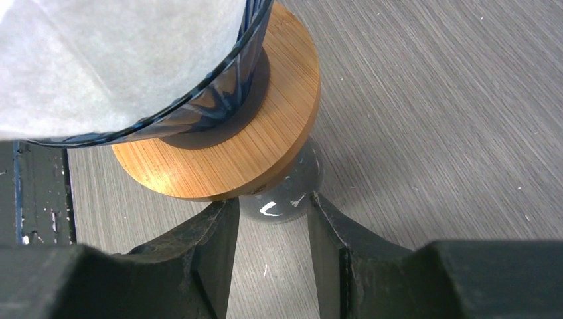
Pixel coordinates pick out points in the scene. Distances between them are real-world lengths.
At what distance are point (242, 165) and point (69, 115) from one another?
0.059 metres

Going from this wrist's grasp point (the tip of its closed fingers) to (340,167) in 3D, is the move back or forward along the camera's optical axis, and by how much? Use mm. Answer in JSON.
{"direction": "forward", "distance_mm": 98}

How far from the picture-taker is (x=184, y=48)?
0.067 meters

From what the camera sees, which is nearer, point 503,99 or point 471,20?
point 503,99

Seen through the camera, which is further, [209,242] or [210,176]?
[210,176]

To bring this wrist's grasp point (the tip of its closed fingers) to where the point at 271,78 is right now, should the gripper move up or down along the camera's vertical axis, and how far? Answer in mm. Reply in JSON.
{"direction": "up", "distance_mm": 53}

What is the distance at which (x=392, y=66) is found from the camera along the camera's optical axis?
0.262 meters

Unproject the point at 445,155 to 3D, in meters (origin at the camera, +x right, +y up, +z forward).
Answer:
(0.135, 0.006, 0.230)

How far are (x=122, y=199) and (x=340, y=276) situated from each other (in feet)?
0.920

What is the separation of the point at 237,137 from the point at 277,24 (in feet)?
0.177

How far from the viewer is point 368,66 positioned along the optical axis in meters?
0.268

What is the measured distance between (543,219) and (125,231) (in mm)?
346

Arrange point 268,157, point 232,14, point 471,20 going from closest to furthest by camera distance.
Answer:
point 232,14 → point 268,157 → point 471,20

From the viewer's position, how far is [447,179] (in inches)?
8.83

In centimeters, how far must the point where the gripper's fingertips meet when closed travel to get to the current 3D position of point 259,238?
10.7

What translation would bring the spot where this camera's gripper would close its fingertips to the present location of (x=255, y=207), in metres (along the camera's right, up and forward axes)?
(-0.016, -0.021, 0.104)

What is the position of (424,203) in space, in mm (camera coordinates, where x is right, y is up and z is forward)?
(114, -31, 223)

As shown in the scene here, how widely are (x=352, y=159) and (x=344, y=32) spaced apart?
0.132 meters

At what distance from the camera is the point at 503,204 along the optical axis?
0.690ft

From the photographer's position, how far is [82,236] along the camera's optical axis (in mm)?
287

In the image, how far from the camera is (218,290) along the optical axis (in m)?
0.096

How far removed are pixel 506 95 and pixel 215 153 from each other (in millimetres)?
247

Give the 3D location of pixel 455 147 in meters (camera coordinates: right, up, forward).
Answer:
(0.143, 0.012, 0.229)

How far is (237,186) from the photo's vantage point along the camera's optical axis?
11.1cm

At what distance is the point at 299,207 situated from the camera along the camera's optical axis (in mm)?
244

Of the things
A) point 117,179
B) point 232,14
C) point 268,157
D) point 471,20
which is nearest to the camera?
point 232,14

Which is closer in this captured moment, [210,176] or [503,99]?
[210,176]
